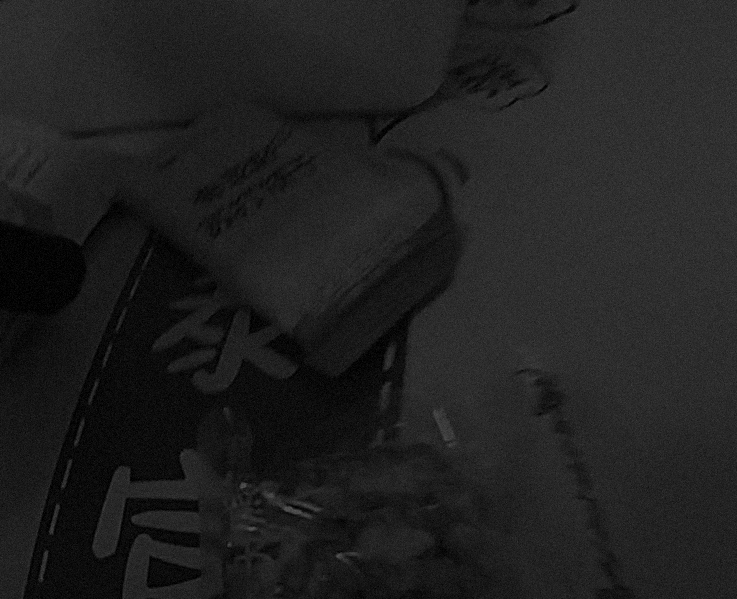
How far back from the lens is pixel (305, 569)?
Around 10.9 cm.
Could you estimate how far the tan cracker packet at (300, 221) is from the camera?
Maybe 19.5 cm.
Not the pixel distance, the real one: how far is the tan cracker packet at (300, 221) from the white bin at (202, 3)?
Looks like 9.6 cm.
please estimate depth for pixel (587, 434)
About 15.2 cm.
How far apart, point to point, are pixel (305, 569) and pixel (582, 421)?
Around 8.0 cm.
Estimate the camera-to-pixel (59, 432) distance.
About 17.6 cm.
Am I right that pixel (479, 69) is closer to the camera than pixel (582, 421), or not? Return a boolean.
false
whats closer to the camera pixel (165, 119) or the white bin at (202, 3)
The white bin at (202, 3) sits closer.
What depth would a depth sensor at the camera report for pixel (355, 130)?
It's about 24.7 cm away.
